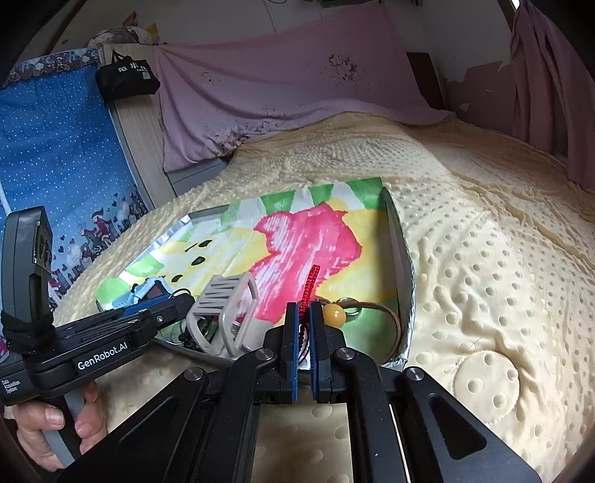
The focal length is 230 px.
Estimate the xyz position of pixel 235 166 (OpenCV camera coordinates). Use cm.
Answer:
(-26.6, -35.3, 88.4)

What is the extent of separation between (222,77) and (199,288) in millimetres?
1624

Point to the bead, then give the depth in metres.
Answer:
(335,314), 0.142 metres

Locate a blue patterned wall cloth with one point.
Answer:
(55,167)

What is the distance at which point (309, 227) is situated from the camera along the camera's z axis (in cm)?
29.3

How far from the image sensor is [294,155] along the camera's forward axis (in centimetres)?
69.9

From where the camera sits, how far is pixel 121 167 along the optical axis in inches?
34.51

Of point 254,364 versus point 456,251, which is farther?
point 456,251

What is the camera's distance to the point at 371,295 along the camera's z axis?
174mm

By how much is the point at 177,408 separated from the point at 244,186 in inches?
20.28

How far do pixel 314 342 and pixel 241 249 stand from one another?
0.222 metres

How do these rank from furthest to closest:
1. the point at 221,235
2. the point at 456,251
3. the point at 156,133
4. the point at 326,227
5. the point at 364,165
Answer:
1. the point at 156,133
2. the point at 364,165
3. the point at 221,235
4. the point at 326,227
5. the point at 456,251

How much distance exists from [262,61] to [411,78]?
99.3 centimetres

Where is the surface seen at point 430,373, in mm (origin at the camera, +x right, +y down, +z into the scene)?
(79, 74, 106)

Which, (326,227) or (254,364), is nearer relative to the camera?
(254,364)

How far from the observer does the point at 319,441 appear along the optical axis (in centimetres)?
8.9

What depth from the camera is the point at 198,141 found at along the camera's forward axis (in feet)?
3.788

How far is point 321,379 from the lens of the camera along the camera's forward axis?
69 millimetres

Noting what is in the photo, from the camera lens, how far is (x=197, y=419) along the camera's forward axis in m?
0.050

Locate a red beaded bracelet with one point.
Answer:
(311, 284)

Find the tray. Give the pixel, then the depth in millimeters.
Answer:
(404, 268), 159 millimeters
